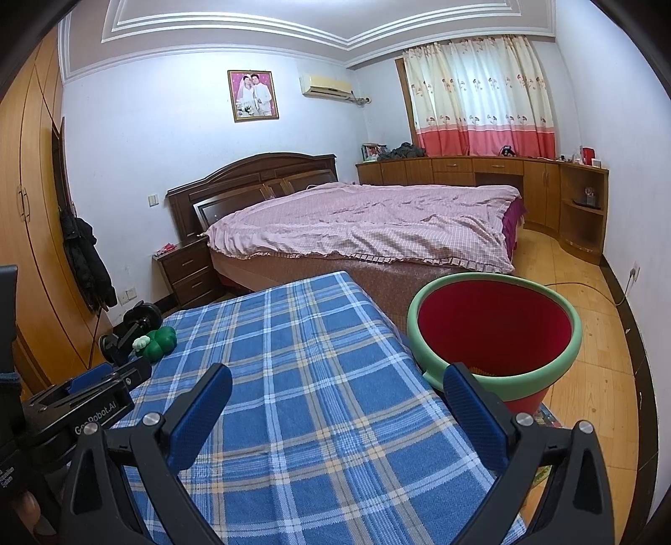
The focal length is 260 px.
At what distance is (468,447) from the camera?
17.0cm

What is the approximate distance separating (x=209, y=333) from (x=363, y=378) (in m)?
0.306

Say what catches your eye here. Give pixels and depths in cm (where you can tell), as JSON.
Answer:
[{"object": "mount", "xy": [129, 329]}, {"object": "toy", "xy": [159, 342], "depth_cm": 38.1}]

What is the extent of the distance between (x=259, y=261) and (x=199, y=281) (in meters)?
0.802

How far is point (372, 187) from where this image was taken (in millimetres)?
2517

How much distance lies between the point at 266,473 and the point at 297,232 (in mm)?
1168

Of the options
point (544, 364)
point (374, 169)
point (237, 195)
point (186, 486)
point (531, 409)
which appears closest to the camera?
point (186, 486)

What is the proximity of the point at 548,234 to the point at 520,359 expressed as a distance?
2.585 m

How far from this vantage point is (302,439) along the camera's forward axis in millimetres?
217

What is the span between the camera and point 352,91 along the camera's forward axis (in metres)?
2.926

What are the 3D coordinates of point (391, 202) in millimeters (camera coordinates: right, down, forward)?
(359, -589, 1604)

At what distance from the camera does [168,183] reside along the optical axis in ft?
5.727

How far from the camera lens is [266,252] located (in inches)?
50.61

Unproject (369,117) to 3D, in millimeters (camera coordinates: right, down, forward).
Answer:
(503, -2682, 3284)

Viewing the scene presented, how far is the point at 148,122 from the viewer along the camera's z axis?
1.408 meters

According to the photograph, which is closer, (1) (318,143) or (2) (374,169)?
(1) (318,143)

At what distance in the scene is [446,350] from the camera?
1.398ft

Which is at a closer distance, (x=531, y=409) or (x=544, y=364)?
(x=531, y=409)
